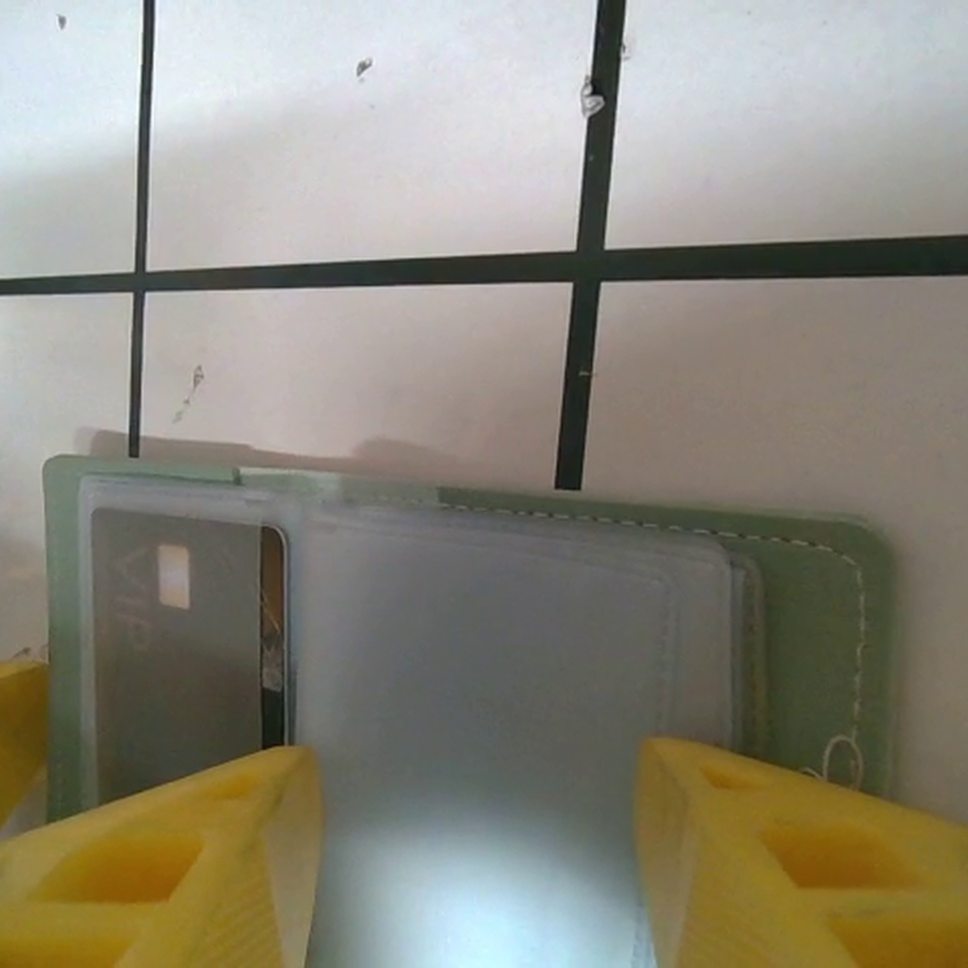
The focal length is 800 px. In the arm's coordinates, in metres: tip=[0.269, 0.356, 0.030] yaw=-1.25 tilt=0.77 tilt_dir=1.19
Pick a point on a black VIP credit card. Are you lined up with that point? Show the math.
Black VIP credit card: at (188, 593)
Spot straight below the gripper: (537, 755)
Gap right in the image ~ -0.067 m
Gap up in the image ~ 0.018 m
Image right, in the arm's axes = (cos(yaw), sin(yaw)) = (cos(-1.25), sin(-1.25)) = (0.315, -0.949)
Image up, in the arm's axes = (-sin(yaw), cos(yaw)) = (0.949, 0.315)
Move = gap right * image right + gap up * image up = -0.067 * (0.315, -0.949) + 0.018 * (0.949, 0.315) = (-0.004, 0.069) m
New position = tip + move = (0.269, 0.356) + (-0.004, 0.069) = (0.265, 0.425) m
Distance to move = sqrt((-0.004)**2 + 0.069**2) = 0.069 m
Lined up (within 0.02 m)? 0.069 >= 0.02, so no
